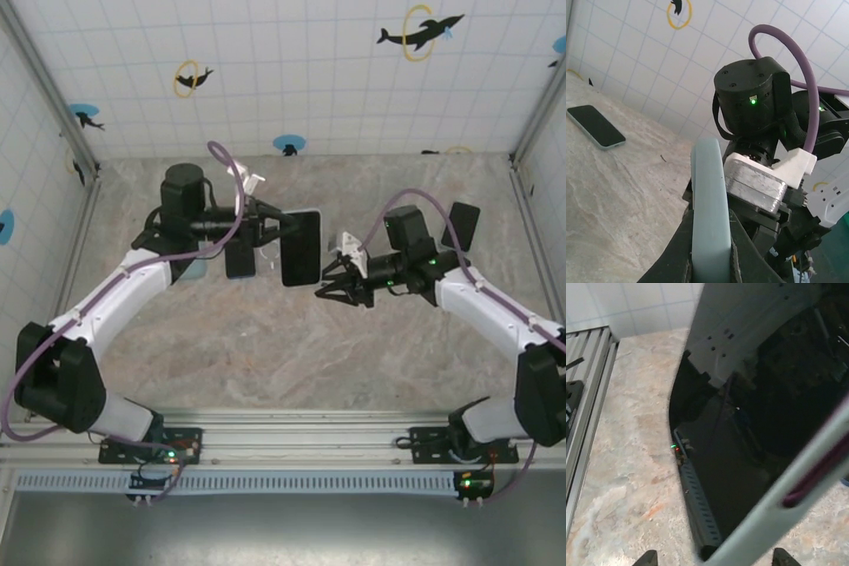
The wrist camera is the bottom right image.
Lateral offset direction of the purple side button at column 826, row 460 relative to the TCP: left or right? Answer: right
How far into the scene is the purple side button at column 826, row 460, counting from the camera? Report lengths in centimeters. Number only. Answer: 4.5
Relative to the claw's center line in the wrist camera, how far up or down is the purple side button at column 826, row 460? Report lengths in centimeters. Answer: 5.3 up
